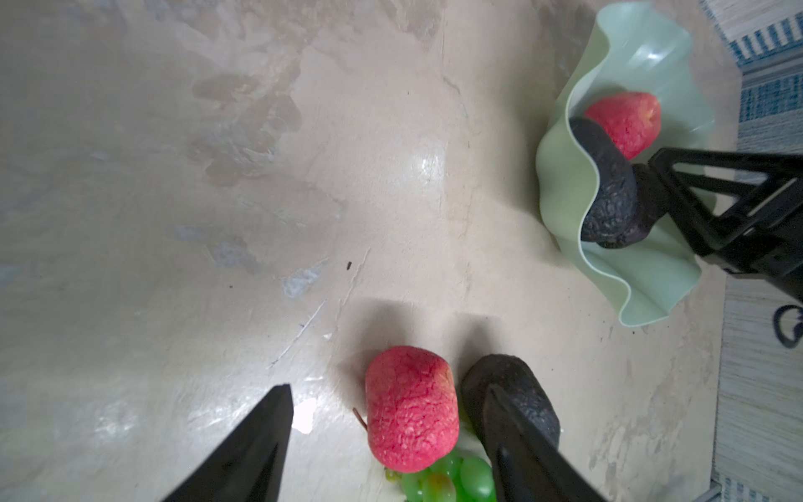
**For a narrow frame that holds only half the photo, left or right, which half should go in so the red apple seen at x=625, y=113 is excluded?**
left

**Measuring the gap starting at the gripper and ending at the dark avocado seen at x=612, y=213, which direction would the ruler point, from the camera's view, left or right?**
right

